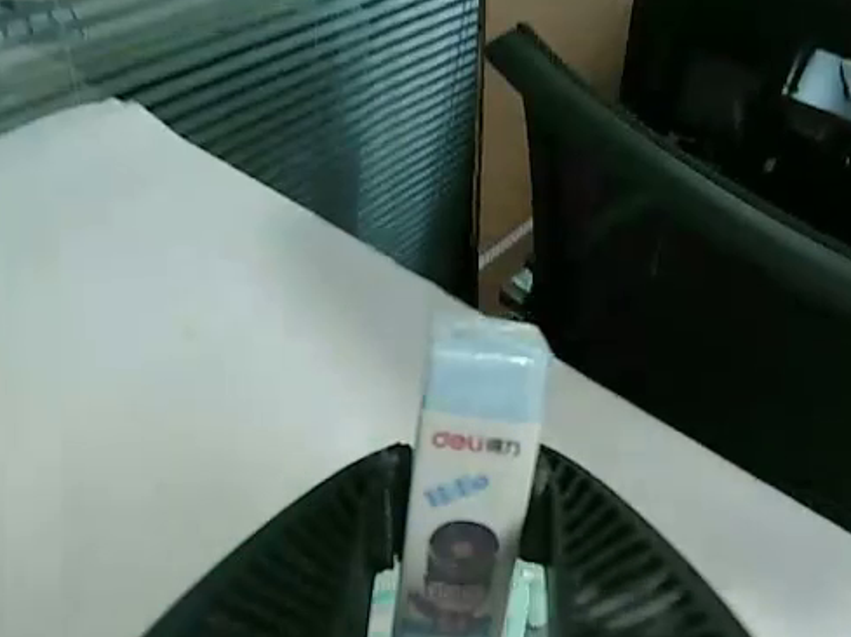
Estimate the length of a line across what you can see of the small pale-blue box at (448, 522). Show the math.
True span ≈ 1.8 cm
Opposite edges: (407, 516), (519, 534)
Span in the image = √((519 - 407)² + (534 - 516)²) = 113 px
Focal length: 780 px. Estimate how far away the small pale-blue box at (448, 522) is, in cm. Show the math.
Distance = focal length · true span / span in the image = 780 · 1.8 / 113 = 12.4 cm
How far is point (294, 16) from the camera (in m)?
0.993
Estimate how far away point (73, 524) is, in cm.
46.7
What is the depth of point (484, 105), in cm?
141.1
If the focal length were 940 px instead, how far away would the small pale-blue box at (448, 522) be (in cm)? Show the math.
Distance = focal length · true span / span in the image = 940 · 1.8 / 113 = 15.0 cm
